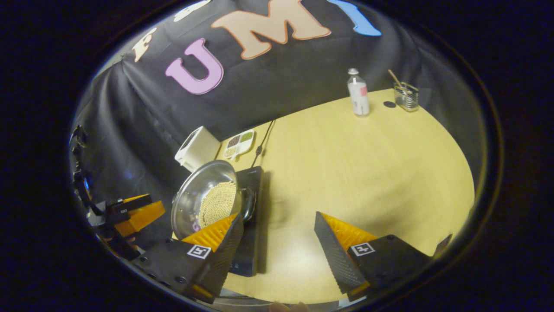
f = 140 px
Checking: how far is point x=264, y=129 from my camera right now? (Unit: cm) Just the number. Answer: 62.1
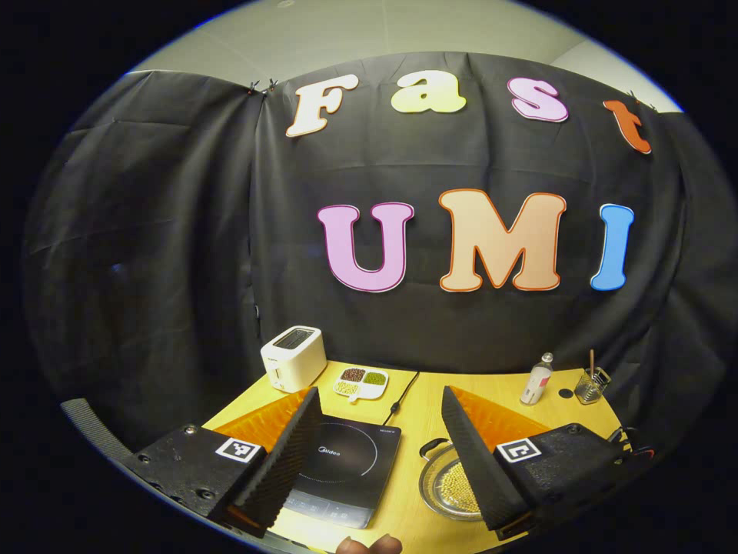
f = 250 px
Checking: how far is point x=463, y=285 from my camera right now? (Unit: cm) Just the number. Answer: 62.6
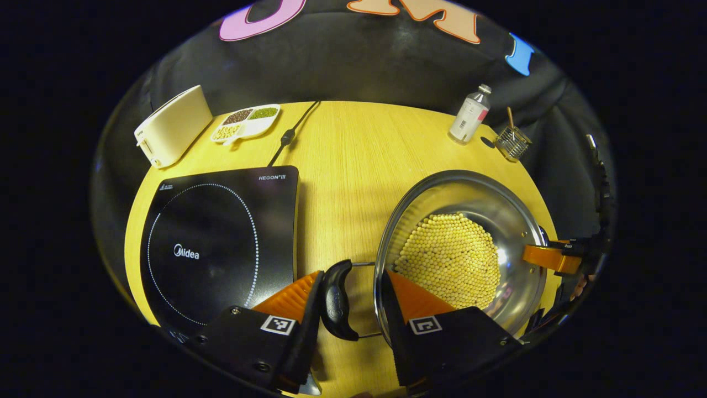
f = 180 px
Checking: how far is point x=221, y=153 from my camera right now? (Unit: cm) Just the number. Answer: 26.5
